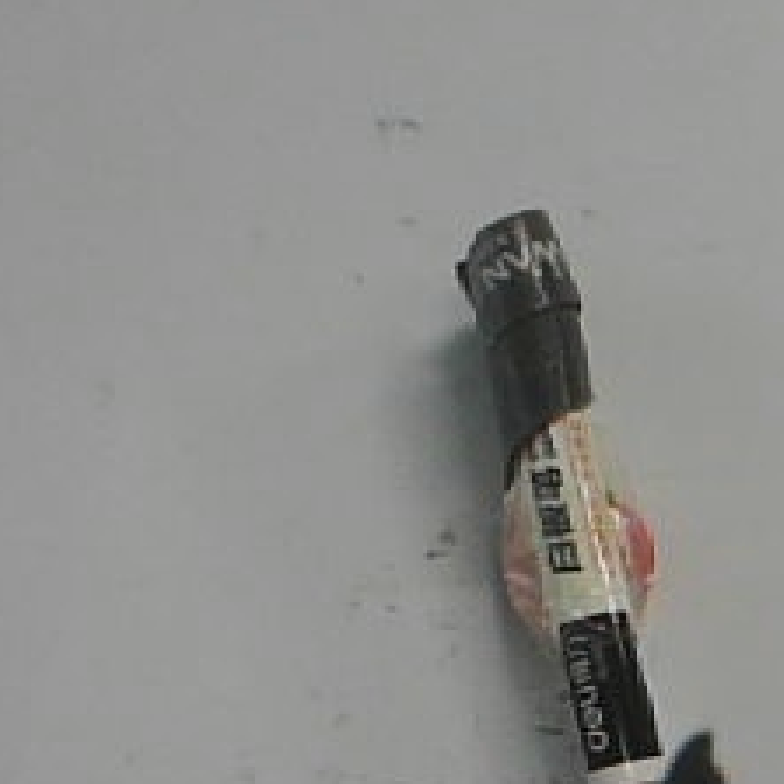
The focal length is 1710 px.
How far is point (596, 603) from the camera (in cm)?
31.6
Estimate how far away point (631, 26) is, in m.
0.368
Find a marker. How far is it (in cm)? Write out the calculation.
Location: (582, 551)
Edge pixels: (508, 585), (652, 542)
Size in the image = √((652 - 508)² + (585 - 542)²) = 150 px
Real size ≈ 2.9 cm
Depth = focal length × real size / size in the image = 1710 × 2.9 / 150 = 33.1 cm
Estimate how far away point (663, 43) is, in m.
0.367
